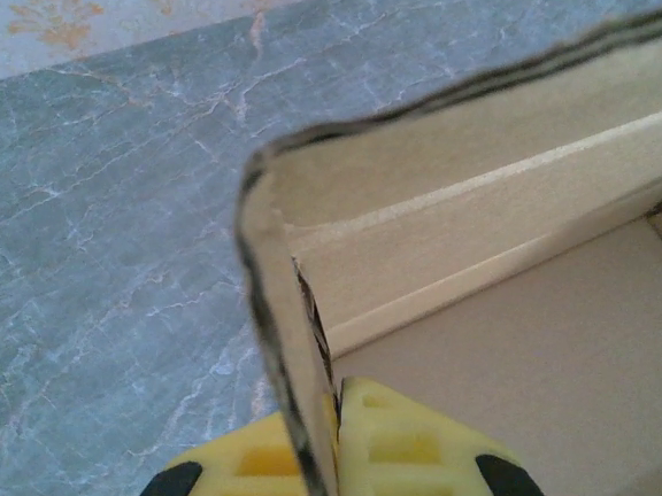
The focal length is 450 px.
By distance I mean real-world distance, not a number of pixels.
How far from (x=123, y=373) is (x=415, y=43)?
0.320m

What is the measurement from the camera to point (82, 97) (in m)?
0.321

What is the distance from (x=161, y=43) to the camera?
34.2 cm

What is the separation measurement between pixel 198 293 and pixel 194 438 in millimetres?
83

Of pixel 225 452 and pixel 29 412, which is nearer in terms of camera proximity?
pixel 225 452

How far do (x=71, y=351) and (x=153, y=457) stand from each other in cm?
7.8

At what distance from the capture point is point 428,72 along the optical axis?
13.85 inches

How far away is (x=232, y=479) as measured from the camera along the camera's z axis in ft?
0.203

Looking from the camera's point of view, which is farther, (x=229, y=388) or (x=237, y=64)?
(x=237, y=64)

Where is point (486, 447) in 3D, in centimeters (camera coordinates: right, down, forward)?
(2.3, 2.9, 6.7)

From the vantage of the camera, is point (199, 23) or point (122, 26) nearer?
point (122, 26)

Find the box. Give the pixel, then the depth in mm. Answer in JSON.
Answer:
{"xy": [524, 341], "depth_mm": 267}

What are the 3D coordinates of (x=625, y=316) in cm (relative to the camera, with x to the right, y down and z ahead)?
(18.1, 4.2, 27.5)

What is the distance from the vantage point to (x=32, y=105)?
0.316 metres

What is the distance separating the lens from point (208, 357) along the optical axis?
268 mm

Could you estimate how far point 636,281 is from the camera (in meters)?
0.280

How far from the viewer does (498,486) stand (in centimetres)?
5.9

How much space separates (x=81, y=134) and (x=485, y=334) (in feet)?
0.976
